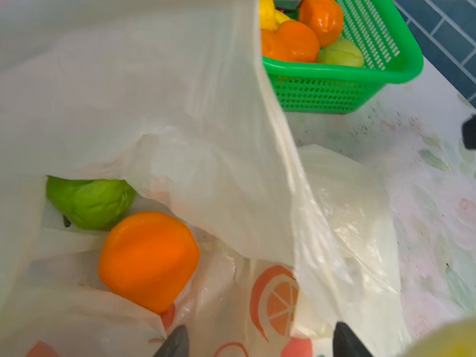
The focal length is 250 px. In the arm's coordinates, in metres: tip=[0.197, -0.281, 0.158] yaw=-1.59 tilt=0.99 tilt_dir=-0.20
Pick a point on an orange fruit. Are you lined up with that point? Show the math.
Orange fruit: pixel (148, 259)
Going straight down, the gripper lands at: (211, 338)
Offset right in the picture ~ -0.057 m
Offset up in the picture ~ 0.050 m
Picture right, in the arm's axes = (cos(yaw), sin(yaw)) = (cos(-1.59), sin(-1.59)) = (-0.019, -1.000)
Picture up, in the arm's axes = (-sin(yaw), cos(yaw)) = (1.000, -0.019)
Move = offset right * picture right + offset up * picture up = -0.057 * (-0.019, -1.000) + 0.050 * (1.000, -0.019) = (0.051, 0.056) m
Goal = tip + move = (0.197, -0.281) + (0.051, 0.056) = (0.248, -0.225) m
Distance to move = sqrt(0.051**2 + 0.056**2) = 0.076 m
Lined up (within 0.02 m)? 0.076 >= 0.02, so no
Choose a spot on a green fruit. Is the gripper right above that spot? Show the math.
Green fruit: pixel (90, 199)
Going straight down, the gripper lands at: (211, 338)
Offset right in the picture ~ -0.108 m
Offset up in the picture ~ 0.091 m
Picture right, in the arm's axes = (cos(yaw), sin(yaw)) = (cos(-1.59), sin(-1.59)) = (-0.019, -1.000)
Picture up, in the arm's axes = (-sin(yaw), cos(yaw)) = (1.000, -0.019)
Move = offset right * picture right + offset up * picture up = -0.108 * (-0.019, -1.000) + 0.091 * (1.000, -0.019) = (0.093, 0.106) m
Goal = tip + move = (0.197, -0.281) + (0.093, 0.106) = (0.290, -0.175) m
Distance to move = sqrt(0.093**2 + 0.106**2) = 0.141 m
Lined up (within 0.02 m)? 0.141 >= 0.02, so no
